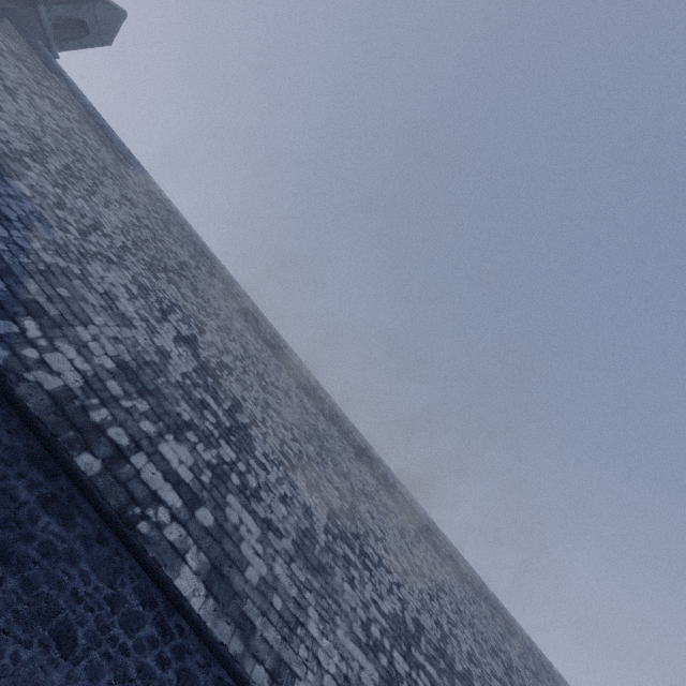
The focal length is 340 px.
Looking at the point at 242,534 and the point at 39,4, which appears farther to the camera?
the point at 39,4

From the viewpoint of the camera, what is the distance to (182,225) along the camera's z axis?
13195 millimetres

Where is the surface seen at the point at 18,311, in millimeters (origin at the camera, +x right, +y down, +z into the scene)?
(-5140, -501, 5438)

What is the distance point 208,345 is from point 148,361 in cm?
228

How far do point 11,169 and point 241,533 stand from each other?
9019mm

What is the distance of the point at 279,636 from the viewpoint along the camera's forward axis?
5.33m

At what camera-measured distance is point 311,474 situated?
919 centimetres

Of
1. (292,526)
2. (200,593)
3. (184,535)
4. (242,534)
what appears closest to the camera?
(200,593)

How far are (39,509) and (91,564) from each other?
3.26 feet

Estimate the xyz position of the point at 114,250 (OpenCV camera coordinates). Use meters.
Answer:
(-5.65, -2.29, 8.47)

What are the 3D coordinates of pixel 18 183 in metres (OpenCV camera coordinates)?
(-6.92, -3.40, 7.32)

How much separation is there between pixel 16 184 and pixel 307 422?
29.7ft

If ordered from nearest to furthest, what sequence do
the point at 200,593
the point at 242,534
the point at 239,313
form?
the point at 200,593, the point at 242,534, the point at 239,313

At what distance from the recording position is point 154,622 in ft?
15.0

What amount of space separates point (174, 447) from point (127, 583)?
2021 mm

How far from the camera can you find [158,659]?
446 centimetres

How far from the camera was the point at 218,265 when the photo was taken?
43.6 ft

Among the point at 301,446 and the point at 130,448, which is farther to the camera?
the point at 301,446

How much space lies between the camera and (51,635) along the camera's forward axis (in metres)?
4.18

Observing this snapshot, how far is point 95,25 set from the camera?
14789 mm

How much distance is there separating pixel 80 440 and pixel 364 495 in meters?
8.23

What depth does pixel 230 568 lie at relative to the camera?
214 inches

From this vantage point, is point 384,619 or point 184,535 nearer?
point 184,535
